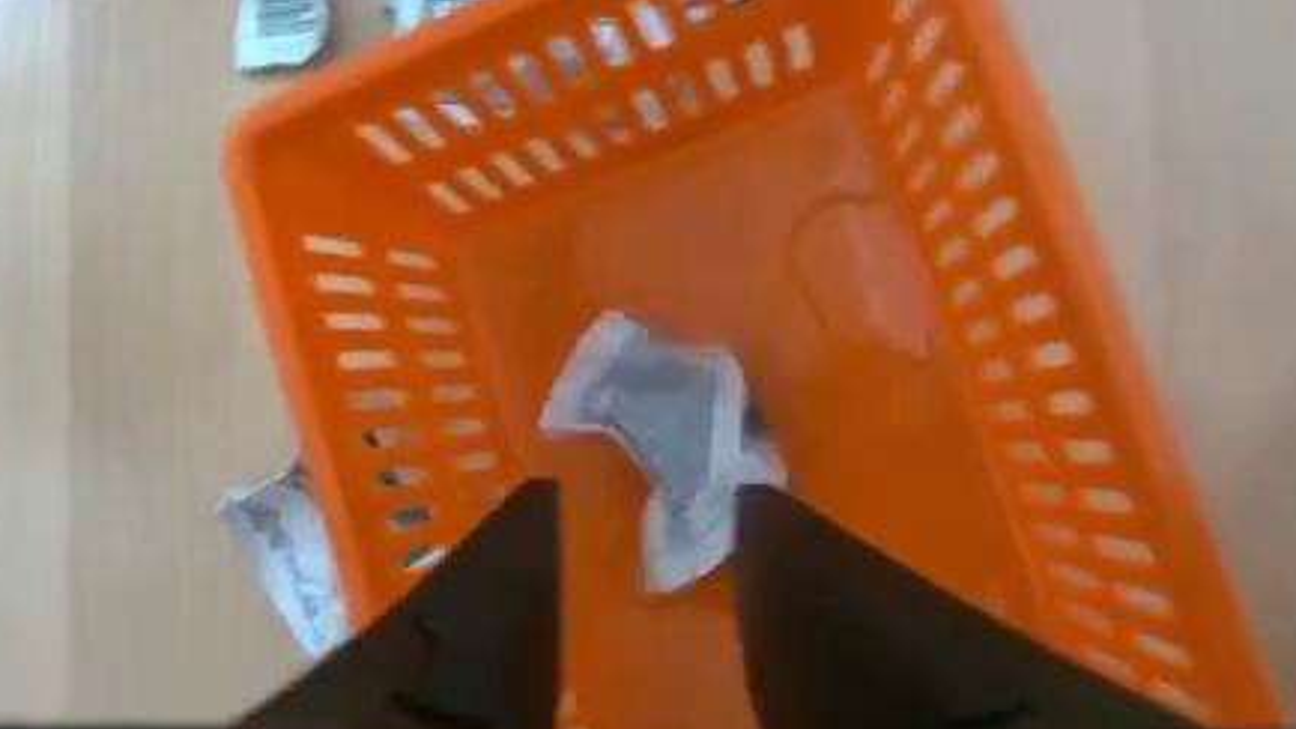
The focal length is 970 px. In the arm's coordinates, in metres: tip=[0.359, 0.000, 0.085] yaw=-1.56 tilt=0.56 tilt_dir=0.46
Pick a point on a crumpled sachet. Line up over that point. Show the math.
Crumpled sachet: pixel (661, 434)
Going straight down, the gripper lands at: (722, 541)
Offset right in the image ≈ -0.011 m
Offset up in the image ≈ 0.020 m
Image right, in the arm's axes = (cos(yaw), sin(yaw)) = (cos(-1.56), sin(-1.56)) = (0.011, -1.000)
Image up, in the arm's axes = (-sin(yaw), cos(yaw)) = (1.000, 0.011)
Move = offset right · image right + offset up · image up = -0.011 · (0.011, -1.000) + 0.020 · (1.000, 0.011) = (0.020, 0.011) m
New position = tip + move = (0.359, 0.000) + (0.020, 0.011) = (0.379, 0.011) m
Distance to move = √(0.020² + 0.011²) = 0.023 m
Already lined up (within 0.02 m)? 0.023 ≥ 0.02, so no
